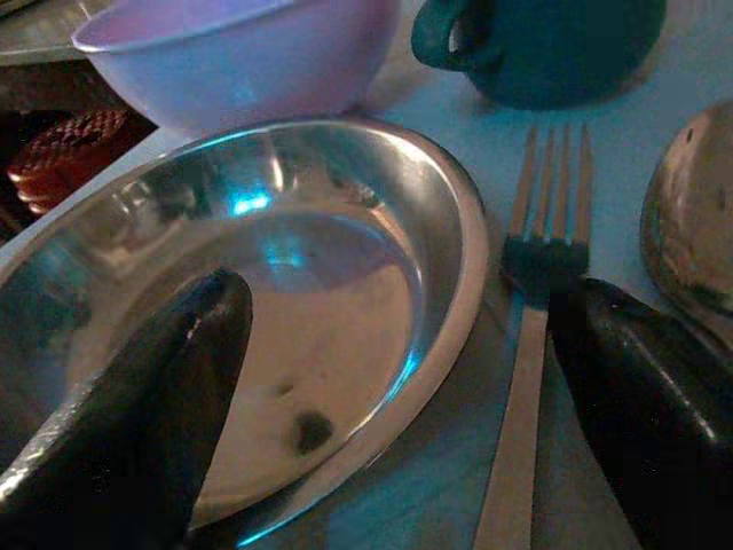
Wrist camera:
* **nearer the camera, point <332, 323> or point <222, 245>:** point <332, 323>
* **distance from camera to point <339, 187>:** 16 cm
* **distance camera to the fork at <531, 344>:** 10 cm
